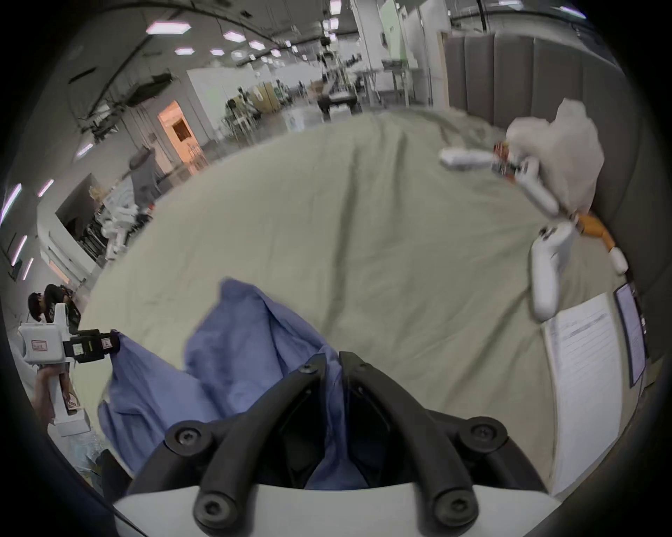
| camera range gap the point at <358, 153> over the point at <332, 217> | 113mm. |
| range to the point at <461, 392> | 118mm. |
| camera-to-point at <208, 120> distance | 4197mm. |
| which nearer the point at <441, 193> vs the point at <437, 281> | The point at <437, 281>. |
